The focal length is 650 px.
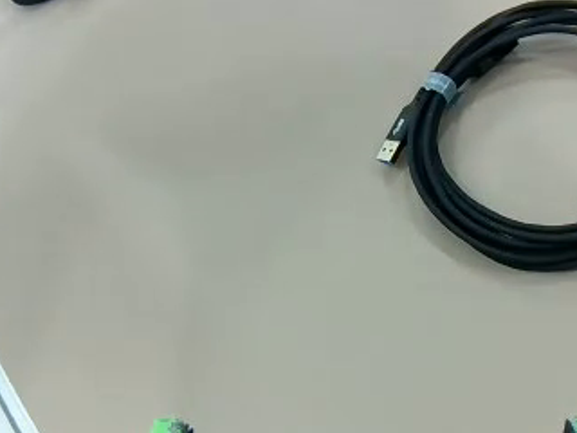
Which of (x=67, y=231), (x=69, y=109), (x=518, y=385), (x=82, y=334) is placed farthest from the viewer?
(x=69, y=109)

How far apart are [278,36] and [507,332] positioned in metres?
0.247

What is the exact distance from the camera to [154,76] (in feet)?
1.489

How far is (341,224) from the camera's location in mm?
346

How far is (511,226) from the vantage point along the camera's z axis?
0.976 ft

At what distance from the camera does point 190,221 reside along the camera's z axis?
38.5 centimetres

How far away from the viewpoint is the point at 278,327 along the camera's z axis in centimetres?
33.4

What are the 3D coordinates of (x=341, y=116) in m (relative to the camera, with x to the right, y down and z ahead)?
(0.030, -0.059, 0.376)

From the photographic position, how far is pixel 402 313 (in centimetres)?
31.2

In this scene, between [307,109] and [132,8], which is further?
[132,8]

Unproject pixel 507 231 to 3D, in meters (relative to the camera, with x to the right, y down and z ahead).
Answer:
(0.104, 0.007, 0.297)

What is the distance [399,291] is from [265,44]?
0.655 ft

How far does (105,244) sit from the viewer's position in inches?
15.87

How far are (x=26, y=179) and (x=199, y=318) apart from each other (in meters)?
0.202

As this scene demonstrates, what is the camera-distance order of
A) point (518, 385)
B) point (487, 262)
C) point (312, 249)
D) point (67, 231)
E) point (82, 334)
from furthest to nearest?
point (67, 231), point (82, 334), point (312, 249), point (487, 262), point (518, 385)

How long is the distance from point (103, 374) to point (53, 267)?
3.56 inches

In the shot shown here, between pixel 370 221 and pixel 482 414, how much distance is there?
0.117 m

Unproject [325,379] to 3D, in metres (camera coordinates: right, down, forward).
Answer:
(0.018, 0.080, 0.312)

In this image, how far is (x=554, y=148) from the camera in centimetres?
31.8

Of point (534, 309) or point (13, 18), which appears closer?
point (534, 309)

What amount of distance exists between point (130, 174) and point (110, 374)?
0.133 m

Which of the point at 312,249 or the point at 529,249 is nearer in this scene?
the point at 529,249

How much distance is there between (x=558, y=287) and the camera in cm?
28.8
